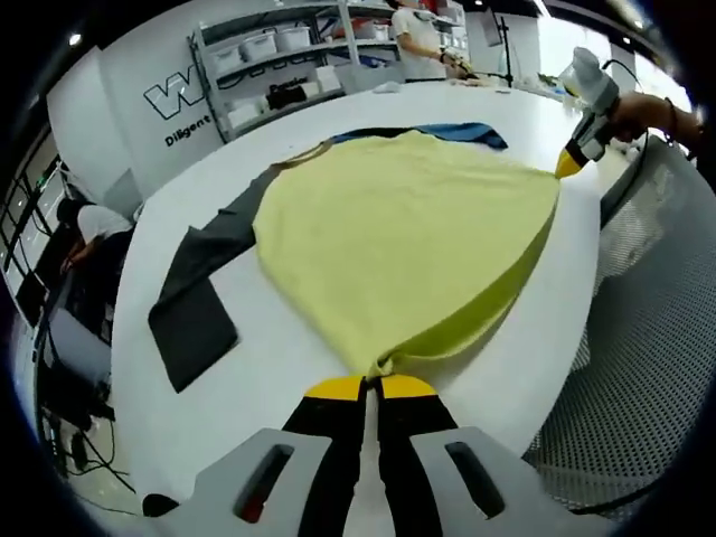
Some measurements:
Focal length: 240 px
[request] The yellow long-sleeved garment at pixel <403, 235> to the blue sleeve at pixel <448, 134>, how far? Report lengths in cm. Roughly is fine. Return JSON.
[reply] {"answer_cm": 31}
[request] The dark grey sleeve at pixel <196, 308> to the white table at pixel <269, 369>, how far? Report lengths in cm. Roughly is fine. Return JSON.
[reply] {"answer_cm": 12}
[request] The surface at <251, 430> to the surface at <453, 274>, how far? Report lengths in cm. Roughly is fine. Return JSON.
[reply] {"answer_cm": 19}
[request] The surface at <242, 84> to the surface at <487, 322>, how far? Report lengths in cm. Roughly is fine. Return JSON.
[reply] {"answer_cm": 288}
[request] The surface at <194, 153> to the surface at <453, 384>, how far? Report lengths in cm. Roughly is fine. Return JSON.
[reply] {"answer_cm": 272}
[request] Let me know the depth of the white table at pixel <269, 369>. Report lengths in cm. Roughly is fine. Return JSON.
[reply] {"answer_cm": 15}
